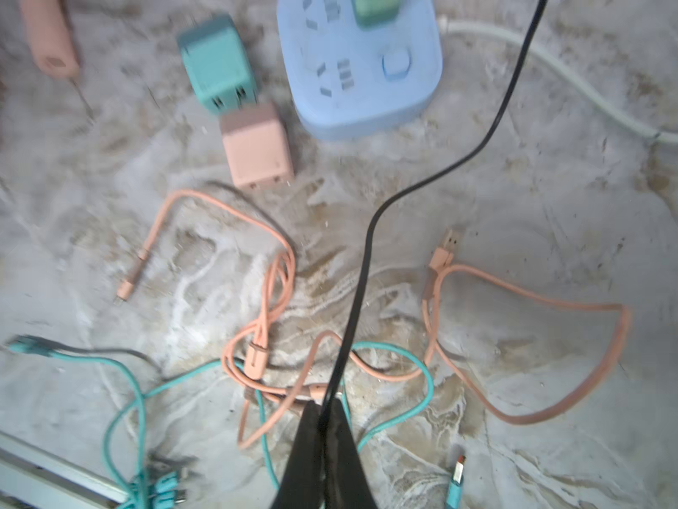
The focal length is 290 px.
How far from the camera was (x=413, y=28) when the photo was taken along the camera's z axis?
0.177m

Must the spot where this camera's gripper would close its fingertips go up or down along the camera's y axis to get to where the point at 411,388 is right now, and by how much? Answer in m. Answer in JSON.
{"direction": "down", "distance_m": 0.039}

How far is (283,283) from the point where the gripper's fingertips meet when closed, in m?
0.120

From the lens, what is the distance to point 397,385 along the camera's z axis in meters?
0.207

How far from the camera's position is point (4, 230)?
21.4 centimetres

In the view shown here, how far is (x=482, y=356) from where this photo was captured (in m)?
0.206

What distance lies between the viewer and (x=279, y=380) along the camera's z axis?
8.21 inches

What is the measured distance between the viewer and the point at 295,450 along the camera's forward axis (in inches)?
2.82

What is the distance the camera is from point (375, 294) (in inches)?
8.17

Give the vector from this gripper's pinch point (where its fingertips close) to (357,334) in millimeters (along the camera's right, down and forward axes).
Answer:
(17, 3, 112)

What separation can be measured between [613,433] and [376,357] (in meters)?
0.164

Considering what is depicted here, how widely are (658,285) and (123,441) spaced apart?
15.67 inches

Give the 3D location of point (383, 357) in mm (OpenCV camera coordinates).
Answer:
(31, 69, 207)

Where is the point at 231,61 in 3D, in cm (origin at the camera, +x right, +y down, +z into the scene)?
(-7.2, -11.9, 18.4)

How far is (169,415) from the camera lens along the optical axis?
0.211m

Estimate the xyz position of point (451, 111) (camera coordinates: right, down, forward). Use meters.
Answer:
(0.080, -0.095, 0.207)

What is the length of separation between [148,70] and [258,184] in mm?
129

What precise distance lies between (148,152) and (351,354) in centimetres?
20.9

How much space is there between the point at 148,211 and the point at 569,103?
1.026 feet

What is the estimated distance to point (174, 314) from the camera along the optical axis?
0.692 feet

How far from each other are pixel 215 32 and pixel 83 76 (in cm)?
12.3

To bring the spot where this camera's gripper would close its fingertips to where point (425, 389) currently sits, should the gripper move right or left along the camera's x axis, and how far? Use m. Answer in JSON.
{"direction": "right", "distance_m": 0.065}
